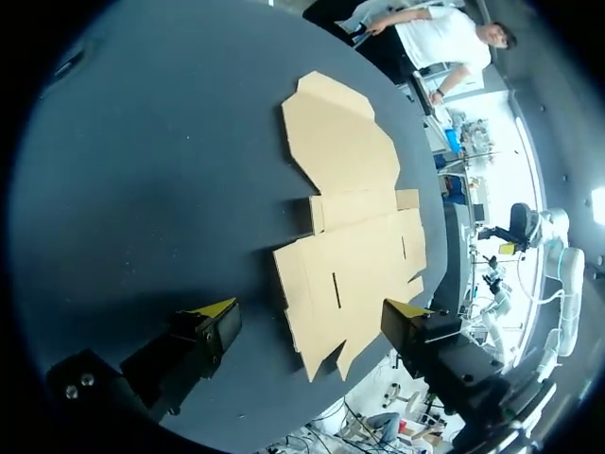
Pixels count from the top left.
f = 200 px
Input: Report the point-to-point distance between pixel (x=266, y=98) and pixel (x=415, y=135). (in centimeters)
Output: 53.1 centimeters
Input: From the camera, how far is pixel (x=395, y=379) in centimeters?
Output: 192.9 centimeters
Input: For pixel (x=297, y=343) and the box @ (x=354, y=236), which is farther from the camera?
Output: the box @ (x=354, y=236)
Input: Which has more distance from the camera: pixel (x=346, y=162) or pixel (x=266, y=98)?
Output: pixel (x=346, y=162)
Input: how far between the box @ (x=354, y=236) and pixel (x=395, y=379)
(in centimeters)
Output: 276.6 centimeters
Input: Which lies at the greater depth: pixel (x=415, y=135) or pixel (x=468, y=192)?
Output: pixel (x=468, y=192)
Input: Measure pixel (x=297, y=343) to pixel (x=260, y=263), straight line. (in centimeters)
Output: 7.8 centimeters
